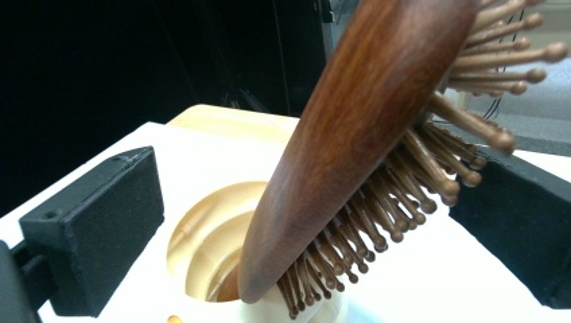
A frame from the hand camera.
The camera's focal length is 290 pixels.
- measured depth of the spot at pixel (x=70, y=23): 0.926 m
- measured depth of the spot at pixel (x=85, y=74): 0.999 m
- camera-to-spot at pixel (x=280, y=128) distance: 0.439 m
- the spot at pixel (x=525, y=248) depth estimate: 0.063 m
- depth of the spot at pixel (x=49, y=158): 1.010 m
- more distant of the spot at pixel (x=144, y=46) / the spot at pixel (x=282, y=76): the spot at pixel (x=282, y=76)
- true distance the spot at pixel (x=280, y=128) to the spot at pixel (x=49, y=158): 0.994 m
